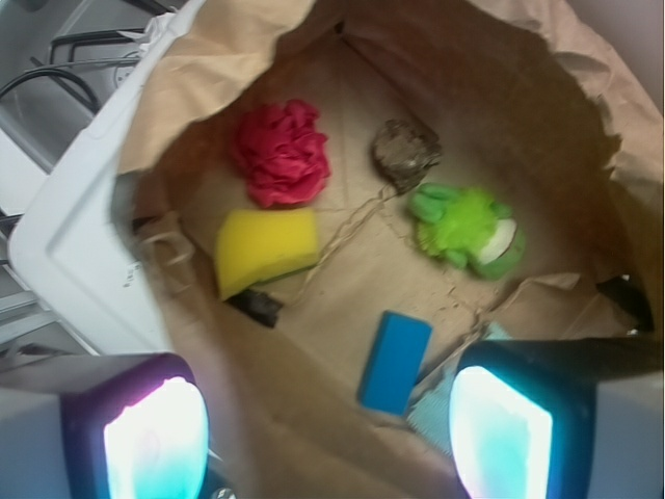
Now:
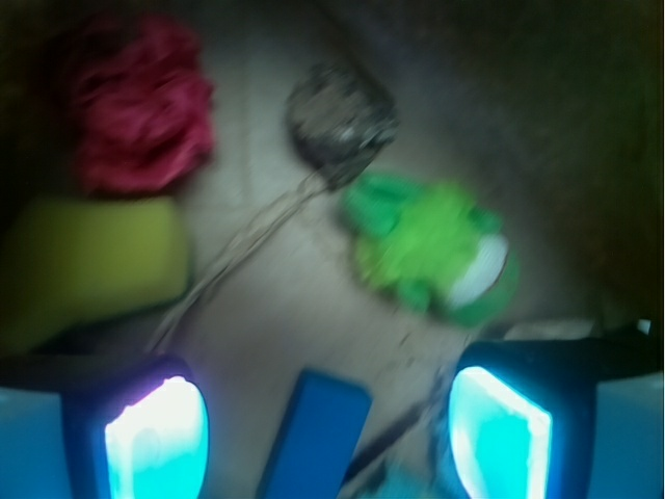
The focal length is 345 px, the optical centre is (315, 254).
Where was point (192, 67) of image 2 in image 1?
[311, 125]
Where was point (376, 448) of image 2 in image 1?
[435, 362]
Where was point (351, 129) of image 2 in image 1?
[414, 161]
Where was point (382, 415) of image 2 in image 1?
[439, 341]
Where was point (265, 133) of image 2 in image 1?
[355, 161]
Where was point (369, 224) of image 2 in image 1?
[427, 216]
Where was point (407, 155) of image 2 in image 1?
[449, 168]
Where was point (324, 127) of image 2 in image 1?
[398, 160]
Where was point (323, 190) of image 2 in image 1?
[395, 195]
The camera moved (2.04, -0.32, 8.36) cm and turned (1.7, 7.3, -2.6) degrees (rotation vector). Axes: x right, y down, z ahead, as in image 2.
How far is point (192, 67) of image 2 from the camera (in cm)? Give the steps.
Match in image 1: (311, 125)
Lens distortion: too large to triangulate
Estimated depth ≈ 11.9 cm
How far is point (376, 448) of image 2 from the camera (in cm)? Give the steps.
Match in image 1: (435, 362)
Lens distortion: small
Without the rotation = (435, 362) rotated by (-1.7, -7.3, 2.6) degrees = (383, 374)
Shift in y = 374 − 448 = -74 px
Pixels from centre = 374 − 254 = 120 px
Depth = (focal length × move down − pixels from centre × move ahead) / shift = (345 × (-0.32) − 120 × 8.36) / (-74) = (-110.4 − 1003.2) / (-74) = -1113.6 / (-74) = 15.0 cm
